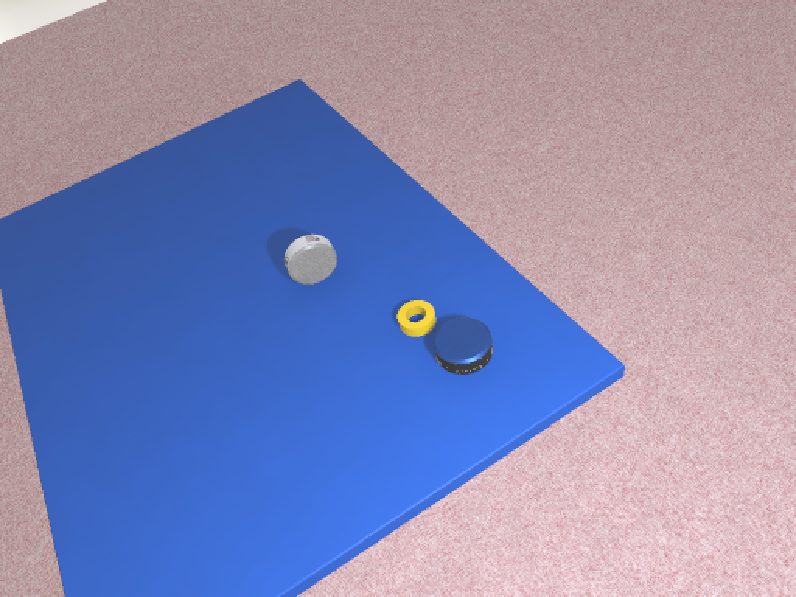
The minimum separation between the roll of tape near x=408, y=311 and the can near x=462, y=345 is 2.6 centimetres.
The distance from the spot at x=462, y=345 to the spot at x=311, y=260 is 30.6 centimetres.
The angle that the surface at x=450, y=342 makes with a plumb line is 90°.
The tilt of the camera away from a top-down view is 43°.
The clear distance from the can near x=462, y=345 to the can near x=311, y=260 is 23.7 centimetres.
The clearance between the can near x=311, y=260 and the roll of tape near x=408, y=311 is 15.4 centimetres.
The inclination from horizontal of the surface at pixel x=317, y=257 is 90°.
